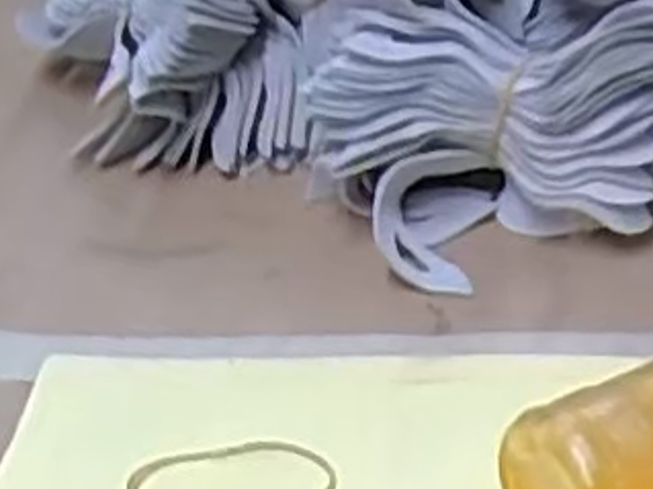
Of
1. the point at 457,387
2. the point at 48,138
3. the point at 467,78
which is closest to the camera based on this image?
the point at 457,387

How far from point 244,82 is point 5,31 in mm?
133

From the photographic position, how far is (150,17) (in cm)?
53.4

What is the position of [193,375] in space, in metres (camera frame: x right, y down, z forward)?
(-0.042, 0.042, 0.435)

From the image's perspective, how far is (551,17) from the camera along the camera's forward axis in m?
0.516

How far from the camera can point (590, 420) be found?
341 millimetres

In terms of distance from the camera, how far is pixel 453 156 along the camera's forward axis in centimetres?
48.1

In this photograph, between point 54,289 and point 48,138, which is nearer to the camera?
point 54,289

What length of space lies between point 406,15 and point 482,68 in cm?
3.3

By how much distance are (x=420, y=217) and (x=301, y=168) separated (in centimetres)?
6.2

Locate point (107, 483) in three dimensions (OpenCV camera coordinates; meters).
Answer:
(-0.062, 0.069, 0.395)

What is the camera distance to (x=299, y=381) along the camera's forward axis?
1.415ft

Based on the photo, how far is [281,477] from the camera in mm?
394

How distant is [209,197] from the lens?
1.689ft

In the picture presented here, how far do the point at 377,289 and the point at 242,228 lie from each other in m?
0.063

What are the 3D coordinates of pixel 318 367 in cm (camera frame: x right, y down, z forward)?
(-0.3, 4.0, 43.7)

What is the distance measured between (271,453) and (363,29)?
158 millimetres

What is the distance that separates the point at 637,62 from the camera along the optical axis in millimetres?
443

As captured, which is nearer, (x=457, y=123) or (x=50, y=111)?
(x=457, y=123)

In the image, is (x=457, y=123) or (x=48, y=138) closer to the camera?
(x=457, y=123)

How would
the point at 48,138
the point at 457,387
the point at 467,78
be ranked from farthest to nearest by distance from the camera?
1. the point at 48,138
2. the point at 467,78
3. the point at 457,387

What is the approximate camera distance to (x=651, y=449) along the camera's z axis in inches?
13.29

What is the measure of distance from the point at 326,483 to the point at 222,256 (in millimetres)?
120
